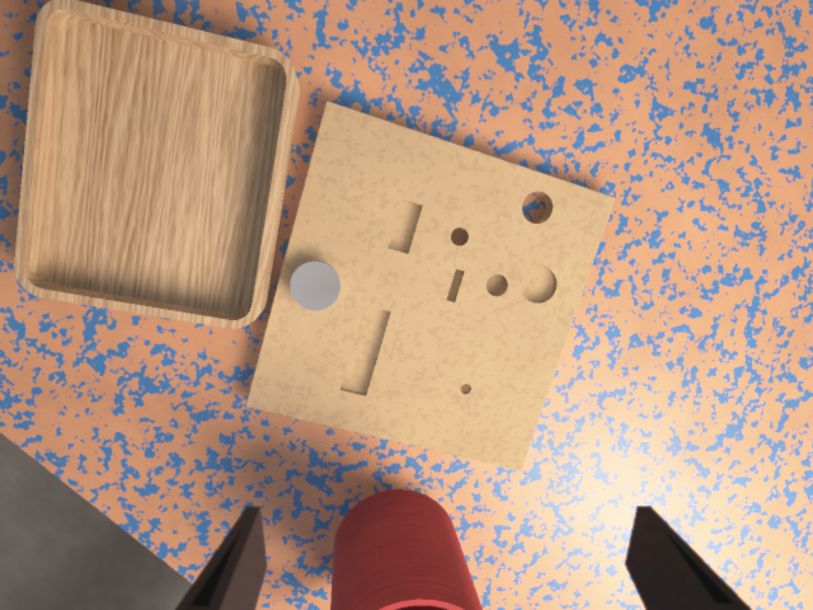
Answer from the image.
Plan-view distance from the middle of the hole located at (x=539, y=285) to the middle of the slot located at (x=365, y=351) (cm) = 11.1
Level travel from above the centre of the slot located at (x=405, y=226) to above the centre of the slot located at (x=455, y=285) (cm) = 4.5
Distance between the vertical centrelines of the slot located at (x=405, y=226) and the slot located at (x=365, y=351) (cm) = 7.6
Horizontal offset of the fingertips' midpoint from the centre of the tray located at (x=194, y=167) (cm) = 14.4
